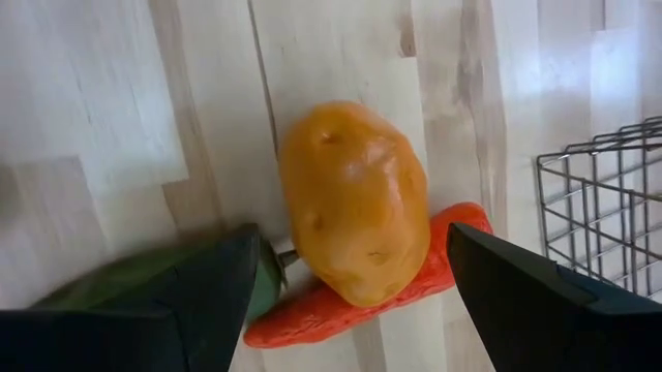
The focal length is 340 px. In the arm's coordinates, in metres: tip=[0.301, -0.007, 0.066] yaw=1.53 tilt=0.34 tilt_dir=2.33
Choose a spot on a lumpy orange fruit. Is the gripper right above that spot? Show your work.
Lumpy orange fruit: pixel (356, 202)
Where the gripper would land: (344, 225)
Error right in the picture: about 0.006 m
Error up in the picture: about 0.009 m
Picture right, in the arm's axes = (cos(yaw), sin(yaw)) = (cos(1.53), sin(1.53)) = (0.041, 0.999)
Picture up, in the arm's axes = (-sin(yaw), cos(yaw)) = (-0.999, 0.041)
Move = error right * picture right + error up * picture up = 0.006 * (0.041, 0.999) + 0.009 * (-0.999, 0.041) = (-0.009, 0.006) m
New position = tip + move = (0.301, -0.007) + (-0.009, 0.006) = (0.292, -0.001) m
Length of the move = sqrt((-0.009)^2 + 0.006^2) = 0.011 m
Lined up (within 0.02 m)? 0.011 < 0.02, so yes
